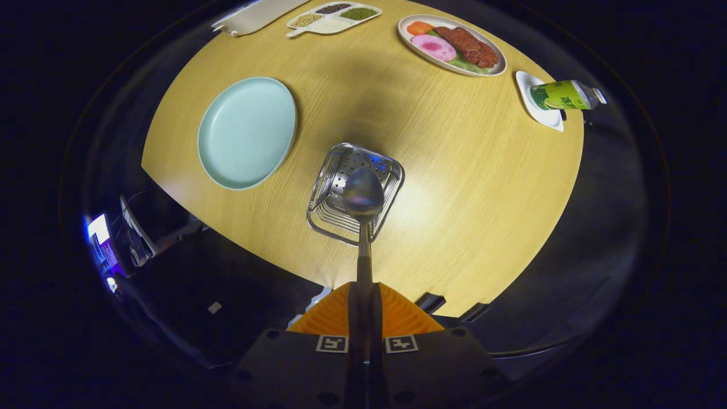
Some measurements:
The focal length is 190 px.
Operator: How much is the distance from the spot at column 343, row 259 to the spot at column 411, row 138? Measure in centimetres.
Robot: About 24.5 cm.
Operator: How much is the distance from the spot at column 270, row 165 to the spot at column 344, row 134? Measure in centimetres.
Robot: About 12.4 cm.
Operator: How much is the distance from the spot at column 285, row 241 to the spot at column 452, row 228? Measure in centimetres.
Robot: About 28.2 cm.
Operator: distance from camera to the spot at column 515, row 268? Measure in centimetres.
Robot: The camera is 29.7 cm from the spot at column 515, row 268.
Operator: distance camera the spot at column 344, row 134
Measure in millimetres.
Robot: The camera is 256 mm from the spot at column 344, row 134.
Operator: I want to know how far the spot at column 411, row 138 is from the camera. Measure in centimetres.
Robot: It's roughly 25.2 cm from the lens.
